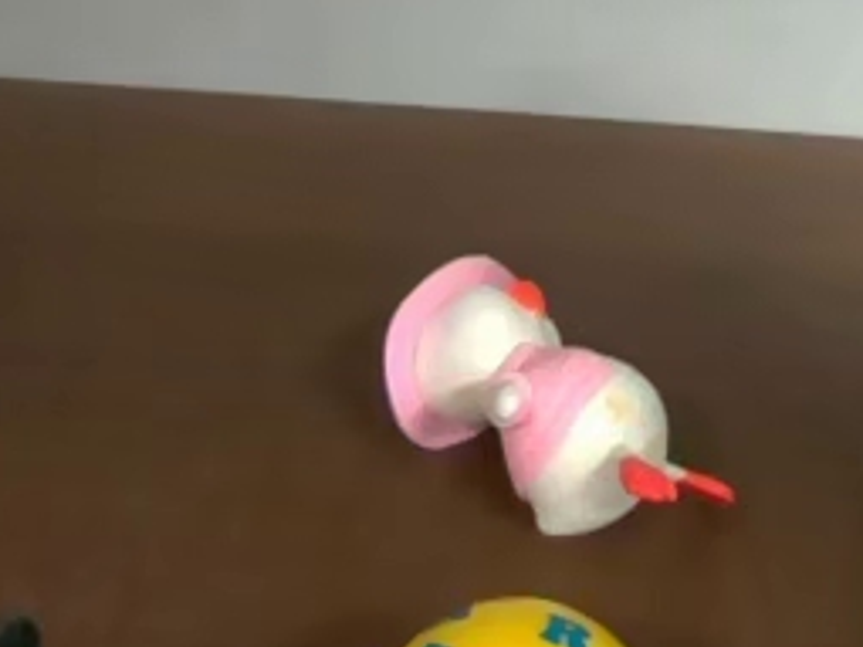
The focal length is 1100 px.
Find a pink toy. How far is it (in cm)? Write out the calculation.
Position in the image: (485, 367)
Opposite edges: (403, 301), (634, 500)
Span in pixels = √((634 − 403)² + (500 − 301)²) = 305 px
True span ≈ 10.0 cm
Depth = focal length × true span ÷ span in pixels = 1100 × 10.0 ÷ 305 = 36.1 cm
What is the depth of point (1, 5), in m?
0.59
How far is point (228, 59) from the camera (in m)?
0.60
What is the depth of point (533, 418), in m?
0.33
